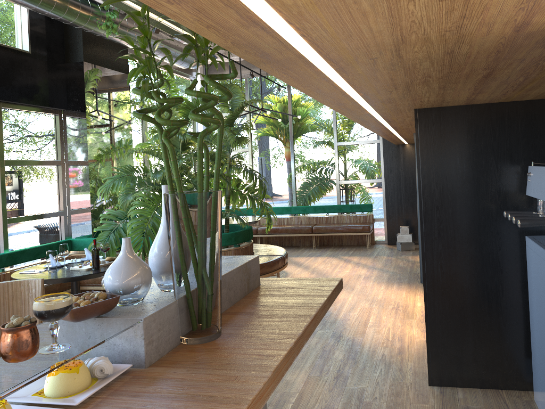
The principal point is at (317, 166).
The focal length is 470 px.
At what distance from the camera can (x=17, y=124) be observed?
5.93m

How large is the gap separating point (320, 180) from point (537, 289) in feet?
24.2

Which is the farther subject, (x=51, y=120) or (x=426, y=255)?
(x=51, y=120)

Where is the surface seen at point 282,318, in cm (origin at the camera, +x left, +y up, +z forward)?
(14, -59, 185)

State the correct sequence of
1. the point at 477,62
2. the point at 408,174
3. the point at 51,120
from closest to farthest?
the point at 477,62, the point at 51,120, the point at 408,174

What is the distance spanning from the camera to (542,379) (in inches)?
114

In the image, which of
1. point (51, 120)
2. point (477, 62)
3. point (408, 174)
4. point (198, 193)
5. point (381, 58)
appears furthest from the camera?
point (408, 174)

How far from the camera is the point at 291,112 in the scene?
33.6ft

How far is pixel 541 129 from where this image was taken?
3.26m

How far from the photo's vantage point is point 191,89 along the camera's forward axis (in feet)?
5.03

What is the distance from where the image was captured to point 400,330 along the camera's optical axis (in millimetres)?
4619

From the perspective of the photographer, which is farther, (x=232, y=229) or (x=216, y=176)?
(x=232, y=229)

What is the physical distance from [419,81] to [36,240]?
19.0ft

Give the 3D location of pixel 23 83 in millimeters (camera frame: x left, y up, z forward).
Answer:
(3660, 1030, 5882)

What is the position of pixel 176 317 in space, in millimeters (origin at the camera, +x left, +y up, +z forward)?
(482, -518, 1622)

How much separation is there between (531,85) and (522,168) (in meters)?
0.85

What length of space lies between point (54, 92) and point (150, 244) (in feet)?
7.99

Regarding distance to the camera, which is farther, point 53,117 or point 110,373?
point 53,117

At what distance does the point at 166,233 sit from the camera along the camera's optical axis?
1.75 m

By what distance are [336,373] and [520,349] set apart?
1389mm

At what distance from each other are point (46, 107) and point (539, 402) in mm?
6439

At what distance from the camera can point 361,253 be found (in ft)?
28.9

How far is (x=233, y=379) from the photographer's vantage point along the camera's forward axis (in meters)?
1.33
